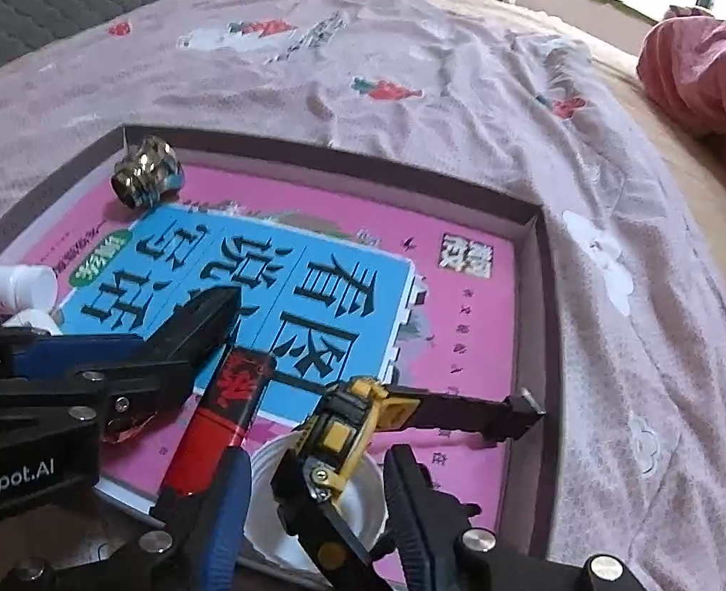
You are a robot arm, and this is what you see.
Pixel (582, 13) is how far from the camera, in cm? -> 202.1 centimetres.
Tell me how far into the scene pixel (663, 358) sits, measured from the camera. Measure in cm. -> 23.1 centimetres.
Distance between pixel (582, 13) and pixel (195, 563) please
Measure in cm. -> 301.3 centimetres.
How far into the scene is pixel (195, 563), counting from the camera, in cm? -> 6.4 centimetres.
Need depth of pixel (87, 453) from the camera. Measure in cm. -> 8.2 centimetres.
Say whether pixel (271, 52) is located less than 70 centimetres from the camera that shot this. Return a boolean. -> True
